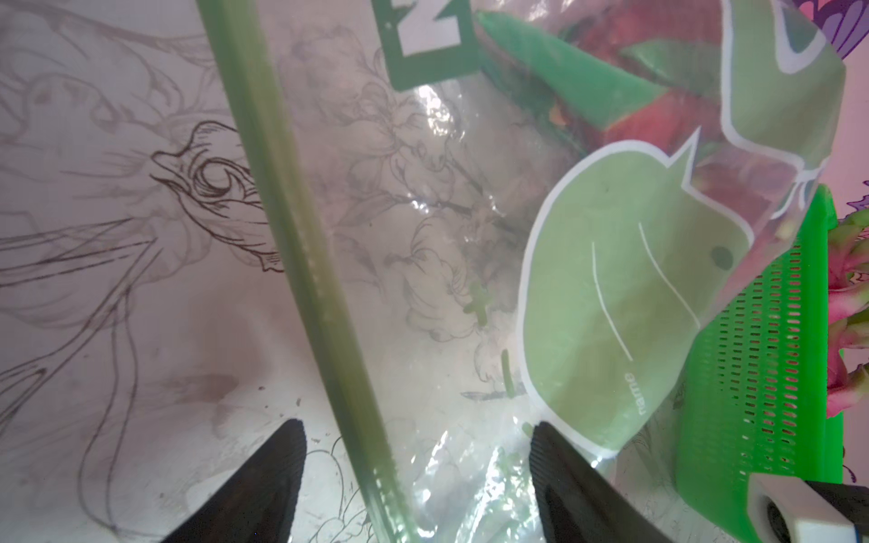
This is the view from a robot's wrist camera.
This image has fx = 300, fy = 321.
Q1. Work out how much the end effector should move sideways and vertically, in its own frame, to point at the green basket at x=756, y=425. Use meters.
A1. right by 0.312 and down by 0.163

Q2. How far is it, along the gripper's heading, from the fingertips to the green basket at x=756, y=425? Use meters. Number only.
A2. 0.127

